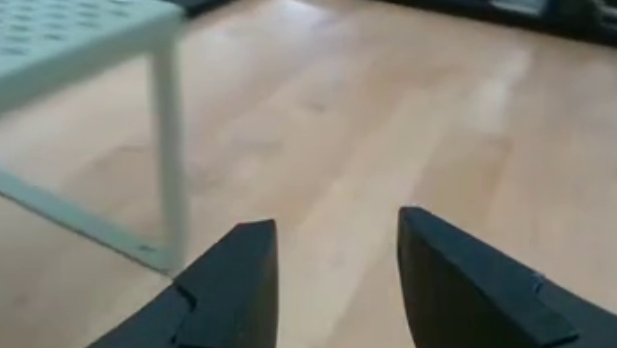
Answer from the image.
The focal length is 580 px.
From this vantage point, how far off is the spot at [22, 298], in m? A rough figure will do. 0.27
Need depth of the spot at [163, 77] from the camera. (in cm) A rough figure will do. 24
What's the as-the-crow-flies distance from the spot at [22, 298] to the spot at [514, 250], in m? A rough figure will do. 0.26
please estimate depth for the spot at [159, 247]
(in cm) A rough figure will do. 30
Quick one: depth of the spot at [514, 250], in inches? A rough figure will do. 13
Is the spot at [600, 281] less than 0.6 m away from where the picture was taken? Yes.
